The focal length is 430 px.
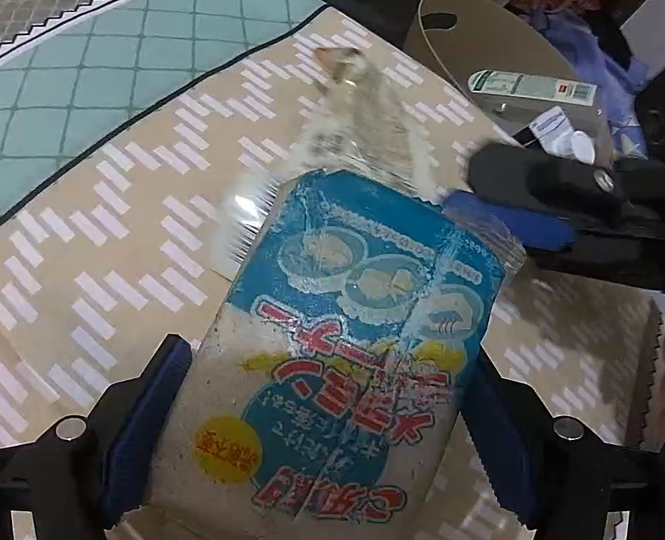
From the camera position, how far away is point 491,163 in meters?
0.118

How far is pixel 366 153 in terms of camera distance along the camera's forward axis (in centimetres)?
18.4

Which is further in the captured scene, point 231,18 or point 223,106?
point 231,18

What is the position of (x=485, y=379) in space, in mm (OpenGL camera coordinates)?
(36, -26, -96)

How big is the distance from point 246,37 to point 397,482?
204mm

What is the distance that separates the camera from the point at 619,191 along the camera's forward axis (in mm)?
103

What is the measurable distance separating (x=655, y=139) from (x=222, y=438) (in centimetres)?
22.6

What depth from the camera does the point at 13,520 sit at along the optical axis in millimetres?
81

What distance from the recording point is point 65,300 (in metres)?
0.114

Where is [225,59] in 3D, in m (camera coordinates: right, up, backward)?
(-0.051, 0.099, -0.181)

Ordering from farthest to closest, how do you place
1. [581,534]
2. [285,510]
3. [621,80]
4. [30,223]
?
[621,80] > [30,223] > [285,510] > [581,534]

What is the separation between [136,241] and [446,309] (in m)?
0.099

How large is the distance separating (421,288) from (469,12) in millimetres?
370

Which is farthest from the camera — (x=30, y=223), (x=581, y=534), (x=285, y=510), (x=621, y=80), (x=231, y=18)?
(x=621, y=80)

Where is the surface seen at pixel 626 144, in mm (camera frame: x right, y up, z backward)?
(548, 220, -637)

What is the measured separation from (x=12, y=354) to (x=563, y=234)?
8.07 inches

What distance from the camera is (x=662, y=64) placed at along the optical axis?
28.22 inches

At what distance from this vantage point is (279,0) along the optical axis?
0.213 m

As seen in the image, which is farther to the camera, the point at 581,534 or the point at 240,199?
the point at 240,199

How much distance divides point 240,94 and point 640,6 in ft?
4.132

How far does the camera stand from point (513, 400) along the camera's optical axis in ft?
0.279

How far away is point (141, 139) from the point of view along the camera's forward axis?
14.8cm

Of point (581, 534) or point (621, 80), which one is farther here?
point (621, 80)
